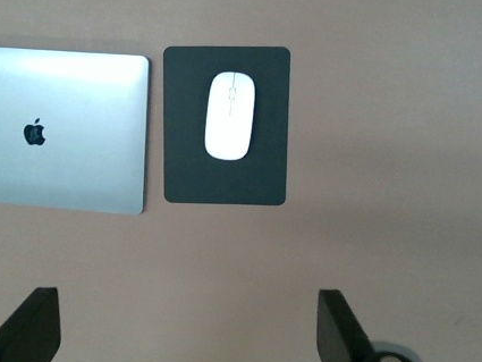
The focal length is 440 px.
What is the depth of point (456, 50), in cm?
55.3
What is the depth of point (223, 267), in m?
0.605
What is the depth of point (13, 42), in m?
0.577
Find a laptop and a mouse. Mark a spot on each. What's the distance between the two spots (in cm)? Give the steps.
Laptop: at (42, 128), depth ~ 58.2 cm
Mouse: at (230, 103), depth ~ 55.7 cm
Offset across the image ~ 25.1 cm
Depth offset = 58.2 - 55.7 = 2.5 cm
Total distance = sqrt(offset across the image**2 + depth offset**2) = sqrt(25.1**2 + 2.5**2) = 25.2 cm
